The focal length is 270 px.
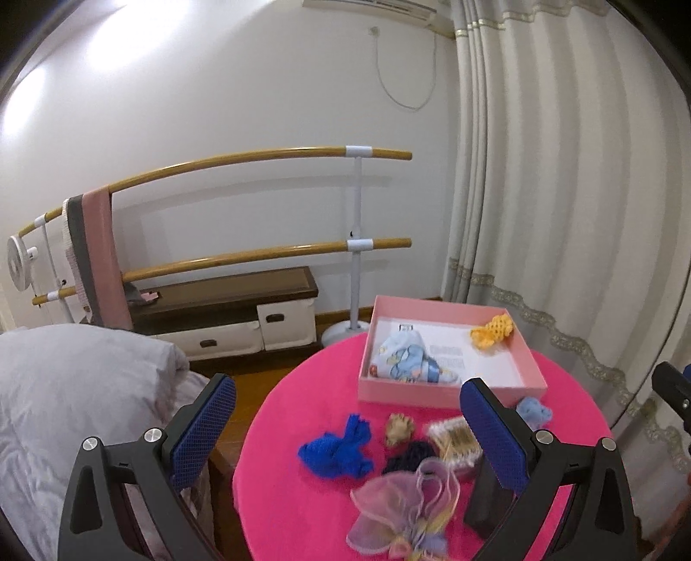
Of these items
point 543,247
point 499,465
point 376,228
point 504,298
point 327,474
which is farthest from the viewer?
point 376,228

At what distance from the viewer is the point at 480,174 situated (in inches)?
49.86

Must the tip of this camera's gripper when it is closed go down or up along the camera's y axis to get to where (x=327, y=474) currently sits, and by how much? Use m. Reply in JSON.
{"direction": "down", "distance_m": 0.149}

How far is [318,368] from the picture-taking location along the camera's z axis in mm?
383

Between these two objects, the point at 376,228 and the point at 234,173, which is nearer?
the point at 234,173

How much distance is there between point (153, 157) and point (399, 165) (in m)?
1.39

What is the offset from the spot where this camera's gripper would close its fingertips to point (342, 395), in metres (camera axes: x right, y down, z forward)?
(-0.006, 0.092, 0.209)

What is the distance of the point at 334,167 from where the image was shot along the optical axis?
134.3cm

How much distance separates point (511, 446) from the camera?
0.06 m

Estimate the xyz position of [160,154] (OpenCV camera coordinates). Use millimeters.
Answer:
(-971, -749, 1017)

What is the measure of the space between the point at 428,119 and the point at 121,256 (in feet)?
6.64

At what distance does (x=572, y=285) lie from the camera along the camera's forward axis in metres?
0.87

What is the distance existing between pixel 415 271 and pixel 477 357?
153.3 centimetres

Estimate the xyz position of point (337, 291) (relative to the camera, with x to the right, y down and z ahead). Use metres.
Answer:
(-0.063, -0.047, 1.757)

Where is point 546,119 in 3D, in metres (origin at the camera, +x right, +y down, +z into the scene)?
(0.876, -0.784, 0.748)

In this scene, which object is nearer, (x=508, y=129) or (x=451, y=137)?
(x=508, y=129)

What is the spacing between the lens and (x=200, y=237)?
1.33m

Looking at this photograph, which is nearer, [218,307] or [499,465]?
[499,465]

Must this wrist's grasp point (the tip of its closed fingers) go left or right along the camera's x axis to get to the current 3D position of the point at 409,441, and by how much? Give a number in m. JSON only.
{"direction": "right", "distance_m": 0.072}

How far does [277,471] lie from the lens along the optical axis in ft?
0.81

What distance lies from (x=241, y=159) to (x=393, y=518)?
4.172 feet

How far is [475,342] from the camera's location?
0.42 meters

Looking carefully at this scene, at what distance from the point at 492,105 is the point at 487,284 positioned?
1.04 meters

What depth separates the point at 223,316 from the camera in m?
1.31

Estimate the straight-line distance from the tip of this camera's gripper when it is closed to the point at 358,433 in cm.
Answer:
17.6

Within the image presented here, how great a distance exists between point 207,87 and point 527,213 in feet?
5.63

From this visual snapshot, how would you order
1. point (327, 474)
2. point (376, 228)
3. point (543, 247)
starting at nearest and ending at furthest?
point (327, 474) < point (543, 247) < point (376, 228)
